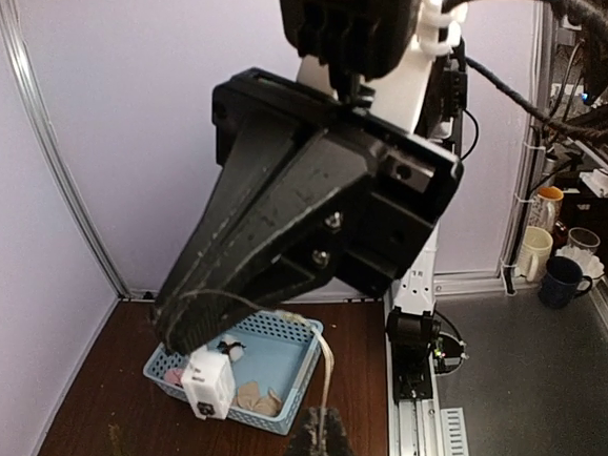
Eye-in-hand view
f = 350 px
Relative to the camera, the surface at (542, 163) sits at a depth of 55 centimeters.
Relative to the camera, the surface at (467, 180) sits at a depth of 63 centimeters.
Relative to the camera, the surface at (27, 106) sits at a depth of 62 centimeters.
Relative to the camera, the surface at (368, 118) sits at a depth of 13 centimeters.
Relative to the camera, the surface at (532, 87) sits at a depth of 49 centimeters.
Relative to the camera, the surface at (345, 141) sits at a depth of 11 centimeters.
